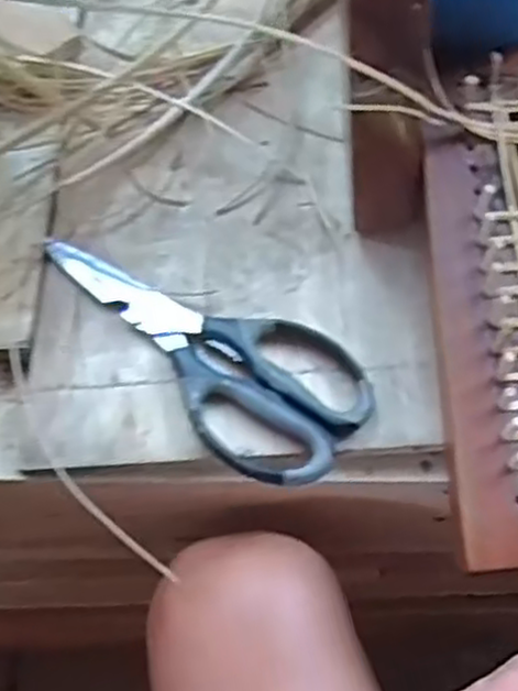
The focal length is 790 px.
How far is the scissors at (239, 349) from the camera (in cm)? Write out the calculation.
Edge pixels: (52, 264), (366, 373)
Actual size parallel to the image plane: about 17.6 cm
Size in pixels = sqrt((366 - 52)^2 + (373 - 264)^2) = 332 px
Depth = focal length * actual size / size in pixels = 790 * 17.6 / 332 = 41.9 cm
